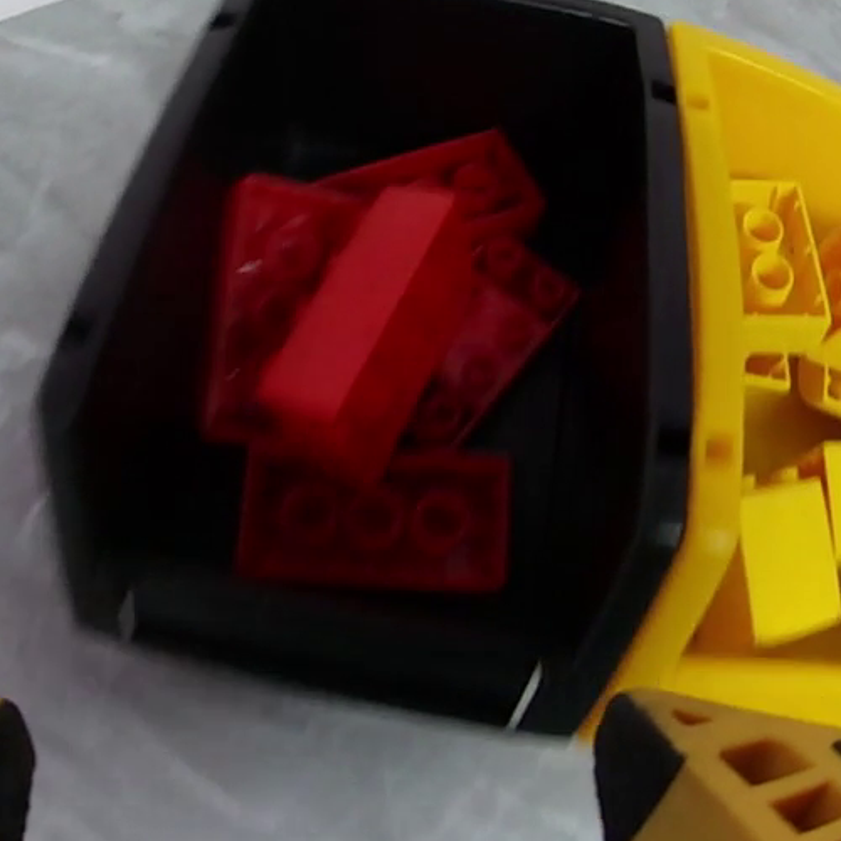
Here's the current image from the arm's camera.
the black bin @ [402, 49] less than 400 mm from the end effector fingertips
Yep
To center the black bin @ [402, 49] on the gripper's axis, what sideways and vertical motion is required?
23 mm to the right and 86 mm up
